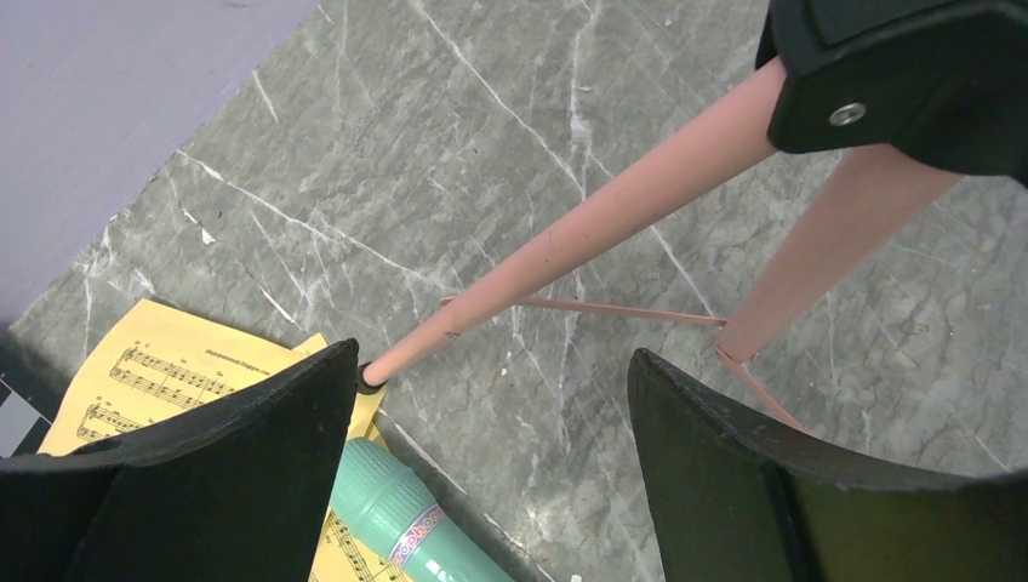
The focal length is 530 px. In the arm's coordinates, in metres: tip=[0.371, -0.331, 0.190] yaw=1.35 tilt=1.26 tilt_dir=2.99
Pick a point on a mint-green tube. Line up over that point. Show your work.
Mint-green tube: at (383, 503)
Spot straight below the gripper: (563, 426)
Offset right in the picture ≈ -0.091 m
Offset up in the picture ≈ -0.044 m
Picture right, in the arm's axes = (cos(yaw), sin(yaw)) = (cos(1.35), sin(1.35)) = (0.219, 0.976)
Picture up, in the arm's axes = (-sin(yaw), cos(yaw)) = (-0.976, 0.219)
Move = offset right × picture right + offset up × picture up = -0.091 × (0.219, 0.976) + (-0.044) × (-0.976, 0.219) = (0.023, -0.098) m
New position = tip + move = (0.371, -0.331) + (0.023, -0.098) = (0.394, -0.429) m
Distance to move = √(0.023² + (-0.098)²) = 0.101 m
Lined up to begin with (within 0.02 m)? 0.101 ≥ 0.02, so no
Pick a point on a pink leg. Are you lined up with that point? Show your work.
Pink leg: at (701, 158)
Spot straight below the gripper: (563, 426)
Offset right in the picture ≈ 0.053 m
Offset up in the picture ≈ 0.017 m
Picture right, in the arm's axes = (cos(yaw), sin(yaw)) = (cos(1.35), sin(1.35)) = (0.219, 0.976)
Picture up, in the arm's axes = (-sin(yaw), cos(yaw)) = (-0.976, 0.219)
Move = offset right × picture right + offset up × picture up = 0.053 × (0.219, 0.976) + 0.017 × (-0.976, 0.219) = (-0.005, 0.055) m
New position = tip + move = (0.371, -0.331) + (-0.005, 0.055) = (0.366, -0.276) m
Distance to move = √((-0.005)² + 0.055²) = 0.055 m
Lined up (within 0.02 m)? 0.055 ≥ 0.02, so no
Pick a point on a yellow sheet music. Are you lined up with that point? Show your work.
Yellow sheet music: at (172, 360)
Spot straight below the gripper: (563, 426)
Offset right in the picture ≈ -0.265 m
Offset up in the picture ≈ 0.043 m
Picture right, in the arm's axes = (cos(yaw), sin(yaw)) = (cos(1.35), sin(1.35)) = (0.219, 0.976)
Picture up, in the arm's axes = (-sin(yaw), cos(yaw)) = (-0.976, 0.219)
Move = offset right × picture right + offset up × picture up = -0.265 × (0.219, 0.976) + 0.043 × (-0.976, 0.219) = (-0.100, -0.249) m
New position = tip + move = (0.371, -0.331) + (-0.100, -0.249) = (0.271, -0.580) m
Distance to move = √((-0.100)² + (-0.249)²) = 0.268 m
Lined up (within 0.02 m)? 0.268 ≥ 0.02, so no
